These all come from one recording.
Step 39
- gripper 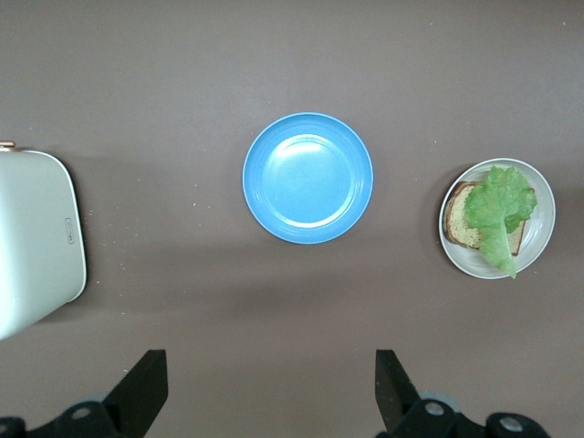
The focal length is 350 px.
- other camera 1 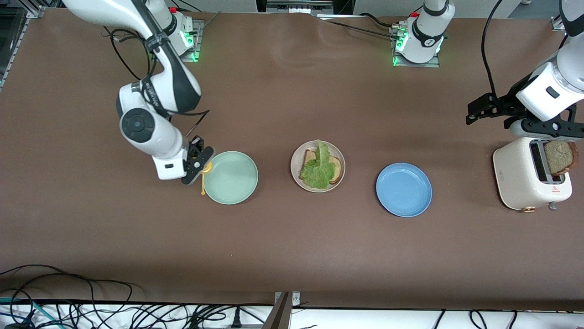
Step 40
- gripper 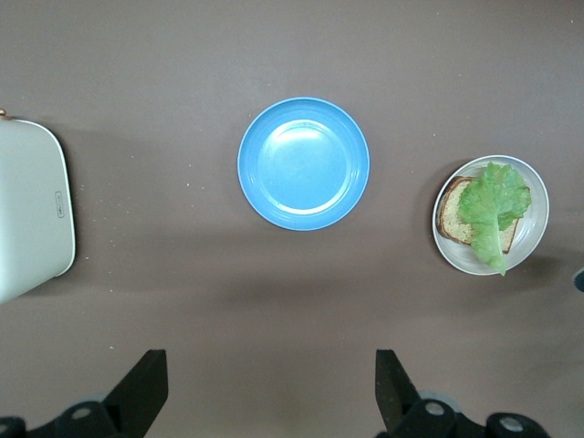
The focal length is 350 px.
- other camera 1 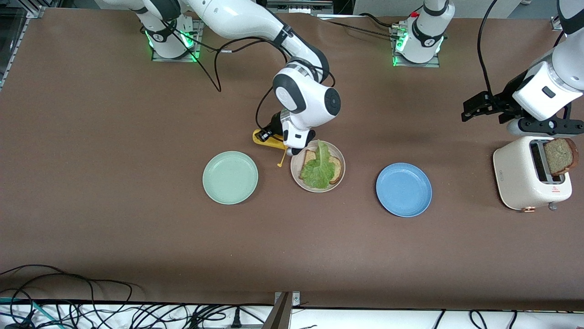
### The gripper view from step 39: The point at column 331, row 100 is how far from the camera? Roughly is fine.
Somewhere near 547 mm.

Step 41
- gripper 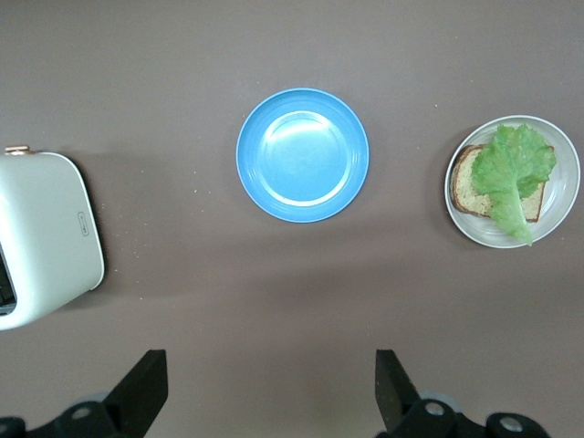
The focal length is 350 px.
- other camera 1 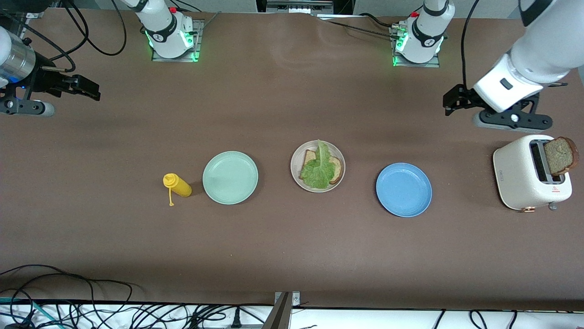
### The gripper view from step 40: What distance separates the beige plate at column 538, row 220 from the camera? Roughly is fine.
Its depth is about 591 mm.

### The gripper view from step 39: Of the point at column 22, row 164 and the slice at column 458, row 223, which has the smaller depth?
The nearer one is the point at column 22, row 164.

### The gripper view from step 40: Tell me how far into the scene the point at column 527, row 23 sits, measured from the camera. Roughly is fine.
Around 545 mm.

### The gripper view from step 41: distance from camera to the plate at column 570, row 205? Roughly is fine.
Somewhere near 532 mm.

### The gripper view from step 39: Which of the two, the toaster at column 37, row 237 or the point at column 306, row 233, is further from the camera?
I'd go with the point at column 306, row 233.

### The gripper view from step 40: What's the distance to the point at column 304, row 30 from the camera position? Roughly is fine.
Roughly 520 mm from the viewpoint.

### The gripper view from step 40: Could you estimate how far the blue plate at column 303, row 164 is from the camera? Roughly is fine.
That's 549 mm.

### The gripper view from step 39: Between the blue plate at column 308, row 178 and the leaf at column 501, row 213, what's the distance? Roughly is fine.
Around 305 mm, point to point.

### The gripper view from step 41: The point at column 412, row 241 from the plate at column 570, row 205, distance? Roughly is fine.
Around 239 mm, point to point.

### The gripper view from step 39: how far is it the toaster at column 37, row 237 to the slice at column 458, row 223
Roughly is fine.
Just about 598 mm.

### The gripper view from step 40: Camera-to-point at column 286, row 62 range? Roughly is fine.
Around 527 mm.

